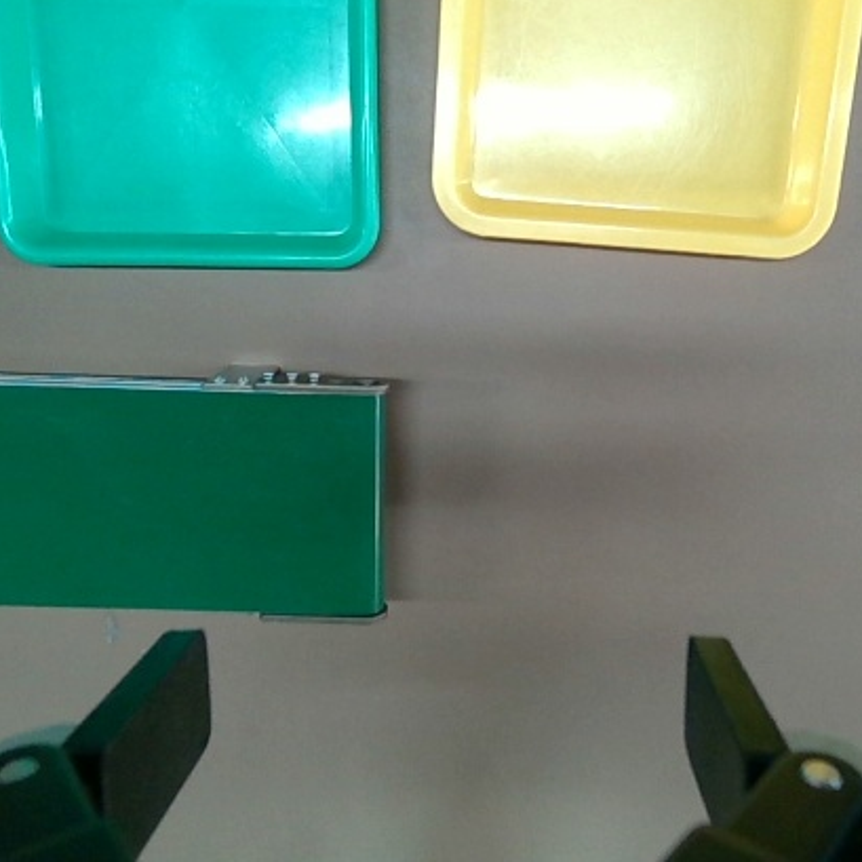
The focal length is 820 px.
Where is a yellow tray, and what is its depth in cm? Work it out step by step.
Pixel: (656, 7)
Edges: (440, 32), (857, 56)
Span in pixels = √((857 - 440)² + (56 - 32)²) = 418 px
Real span ≈ 26.6 cm
Distance = focal length · real span / span in pixels = 820 · 26.6 / 418 = 52.2 cm
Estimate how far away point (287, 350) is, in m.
0.572
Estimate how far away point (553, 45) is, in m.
0.536
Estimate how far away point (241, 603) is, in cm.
53.0
